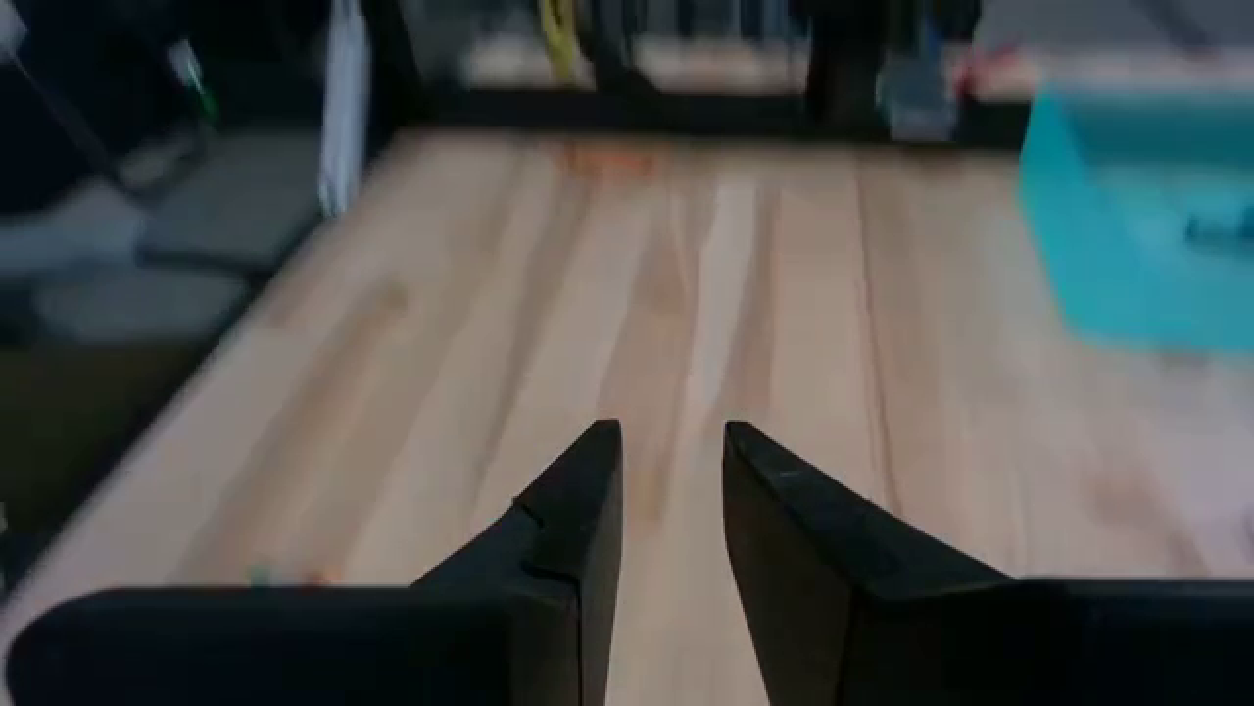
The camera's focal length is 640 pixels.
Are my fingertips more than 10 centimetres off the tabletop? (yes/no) Yes.
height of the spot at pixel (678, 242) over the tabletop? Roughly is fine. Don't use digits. Zero centimetres.
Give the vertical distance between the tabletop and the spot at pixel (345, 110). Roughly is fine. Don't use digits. Five centimetres.
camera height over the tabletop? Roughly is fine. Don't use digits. Twenty-six centimetres.
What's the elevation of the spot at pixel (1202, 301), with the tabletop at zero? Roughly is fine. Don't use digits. Three centimetres.
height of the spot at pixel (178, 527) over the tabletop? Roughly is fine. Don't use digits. Zero centimetres.
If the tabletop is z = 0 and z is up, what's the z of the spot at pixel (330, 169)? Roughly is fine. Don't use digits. Two centimetres.
